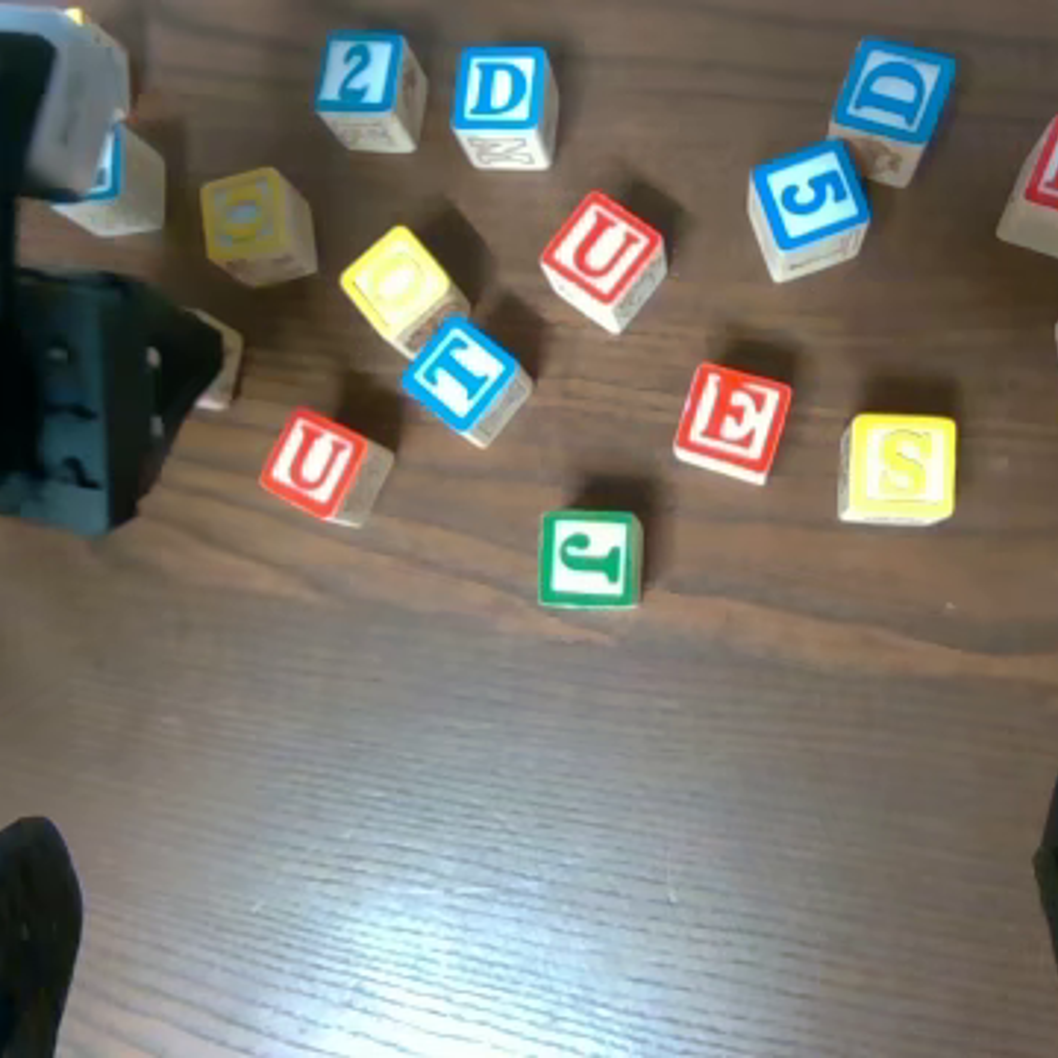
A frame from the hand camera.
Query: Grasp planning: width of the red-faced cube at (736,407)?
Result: Approximately 30 mm.
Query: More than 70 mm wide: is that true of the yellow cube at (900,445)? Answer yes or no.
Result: No.
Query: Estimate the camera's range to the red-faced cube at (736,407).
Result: Approximately 297 mm.
